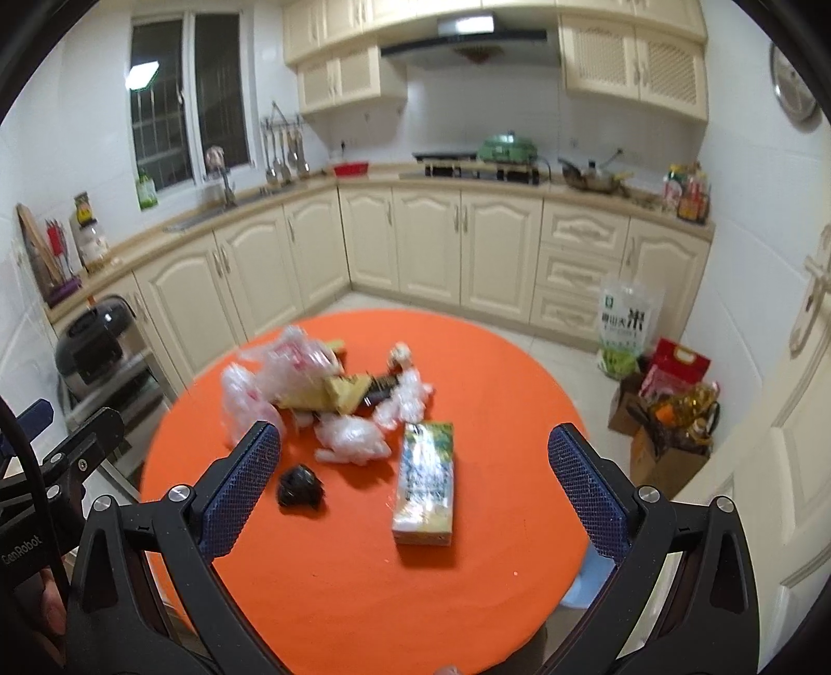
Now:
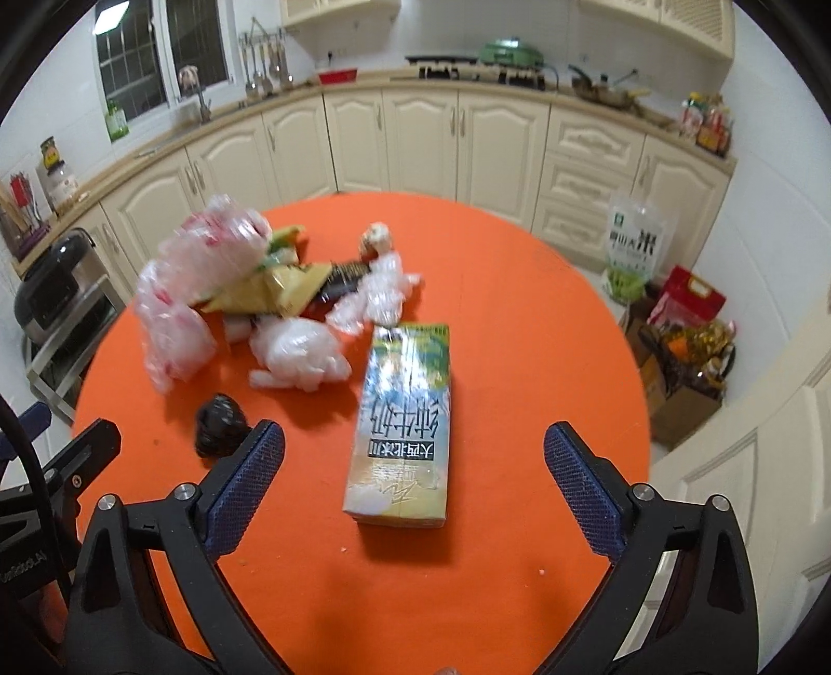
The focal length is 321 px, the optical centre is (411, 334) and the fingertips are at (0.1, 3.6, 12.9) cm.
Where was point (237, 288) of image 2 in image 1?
[305, 392]
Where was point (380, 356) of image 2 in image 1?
[411, 443]
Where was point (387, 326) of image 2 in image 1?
[414, 423]
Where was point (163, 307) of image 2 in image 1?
[253, 402]
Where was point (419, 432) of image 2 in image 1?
[435, 486]
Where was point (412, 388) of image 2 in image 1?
[431, 461]
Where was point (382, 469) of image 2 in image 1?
[413, 507]
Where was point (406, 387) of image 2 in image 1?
[427, 460]
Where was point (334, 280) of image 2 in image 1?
[373, 389]
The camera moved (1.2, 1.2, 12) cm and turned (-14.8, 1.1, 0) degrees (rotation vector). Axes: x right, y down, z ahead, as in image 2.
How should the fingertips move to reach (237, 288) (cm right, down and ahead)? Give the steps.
Same point in image 1: (305, 392)
Lens distortion: too large to triangulate
Estimated depth ≈ 22.3 cm
Right of the camera ≈ -13.6 cm
Down from the camera ≈ -3.6 cm
Offset = (right, down, depth) − fingertips = (-13.6, -3.6, 22.3) − (0.1, 3.6, 12.9) = (-13.7, -7.2, 9.4) cm
Between the fingers? no
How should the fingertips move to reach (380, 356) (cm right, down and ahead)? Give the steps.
Same point in image 1: (411, 443)
Lens distortion: small
Without the rotation = (411, 443) rotated by (14.8, -1.1, 0) degrees = (405, 356)
Shift in x = 405 − 380 = 25 px
Pixels from centre = 405 − 411 = -6 px
Depth = (focal length × move right − pixels from centre × move ahead) ÷ shift = (321 × 1.2 − (-6) × 12) ÷ 25 = (385.2 − (-72)) ÷ 25 = 457.2 ÷ 25 = 18.3 cm
Right of the camera = (x − centre x) × depth ÷ focal length = (380 − 411) × 18.3 ÷ 321 = -1.8 cm
Down from the camera = (y − centre y) × depth ÷ focal length = (356 − 334) × 18.3 ÷ 321 = 1.3 cm
Offset = (right, down, depth) − fingertips = (-1.8, 1.3, 18.3) − (0.1, 3.6, 12.9) = (-1.9, -2.3, 5.4) cm
Between the fingers? no
